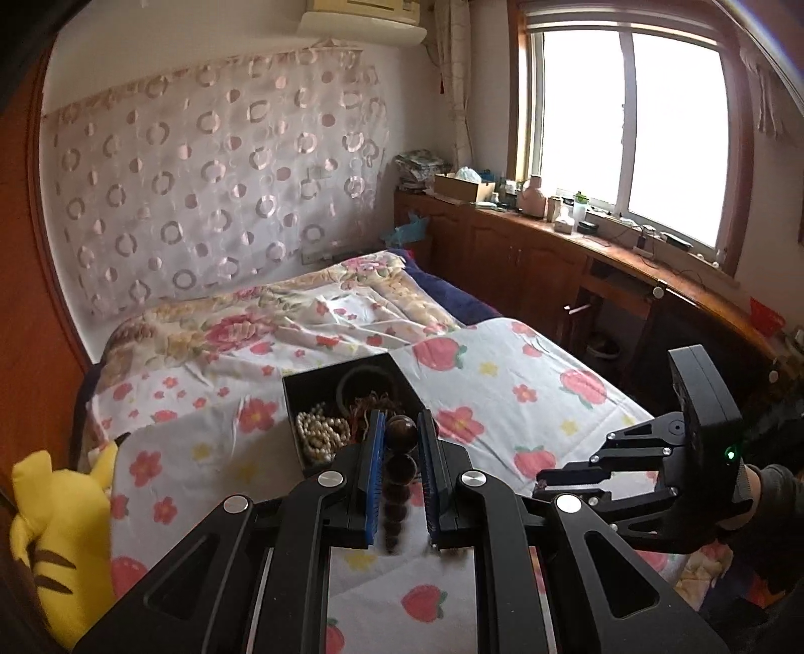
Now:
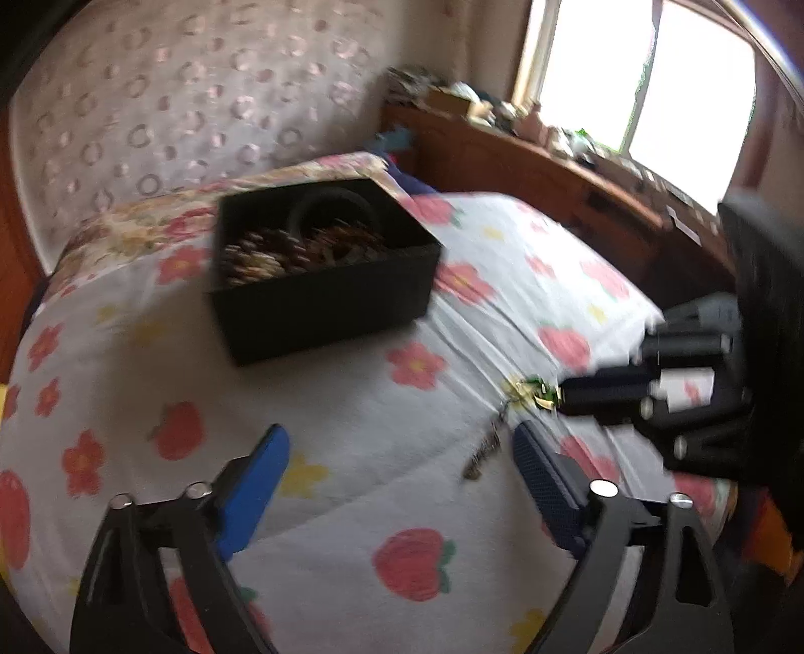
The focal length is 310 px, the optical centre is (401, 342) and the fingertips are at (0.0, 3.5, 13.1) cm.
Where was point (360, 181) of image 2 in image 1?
[382, 355]
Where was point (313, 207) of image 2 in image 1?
[350, 377]
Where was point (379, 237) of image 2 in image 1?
[399, 404]
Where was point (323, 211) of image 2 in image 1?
[358, 378]
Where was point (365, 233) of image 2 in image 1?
[389, 401]
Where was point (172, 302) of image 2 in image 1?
[257, 449]
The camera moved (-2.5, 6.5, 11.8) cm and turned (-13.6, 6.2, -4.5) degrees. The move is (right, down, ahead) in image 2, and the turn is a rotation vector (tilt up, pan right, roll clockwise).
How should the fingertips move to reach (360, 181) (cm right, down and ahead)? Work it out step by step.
In image 1: (382, 355)
Lens distortion: too large to triangulate
Depth by eye ≈ 23.5 cm
Right of the camera ≈ -3.5 cm
Down from the camera ≈ -13.6 cm
From the fingertips = (right, down, depth) − fingertips = (-3.5, -13.6, 23.5) − (0.0, 3.5, 13.1) = (-3.5, -17.1, 10.4) cm
Would the fingertips close on that exact spot? no
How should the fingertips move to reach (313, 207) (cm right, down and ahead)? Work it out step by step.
In image 1: (350, 377)
Lens distortion: too large to triangulate
Depth by eye ≈ 22.8 cm
Right of the camera ≈ -7.2 cm
Down from the camera ≈ -11.0 cm
From the fingertips = (right, down, depth) − fingertips = (-7.2, -11.0, 22.8) − (0.0, 3.5, 13.1) = (-7.2, -14.5, 9.7) cm
Would the fingertips close on that exact spot? no
